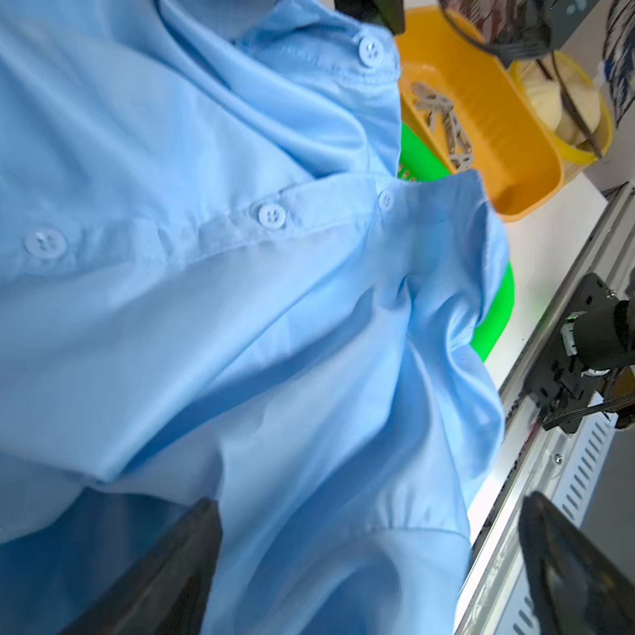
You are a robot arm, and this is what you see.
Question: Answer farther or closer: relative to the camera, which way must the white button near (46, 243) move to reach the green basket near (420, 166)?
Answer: Farther

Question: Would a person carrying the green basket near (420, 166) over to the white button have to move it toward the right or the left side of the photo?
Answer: Left

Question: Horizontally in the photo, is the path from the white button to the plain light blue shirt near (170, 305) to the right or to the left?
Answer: Right

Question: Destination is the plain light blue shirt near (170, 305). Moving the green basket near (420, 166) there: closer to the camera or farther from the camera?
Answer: Closer

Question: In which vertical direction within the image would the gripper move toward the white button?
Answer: Up

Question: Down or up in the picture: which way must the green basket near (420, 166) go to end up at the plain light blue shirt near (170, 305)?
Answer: Down

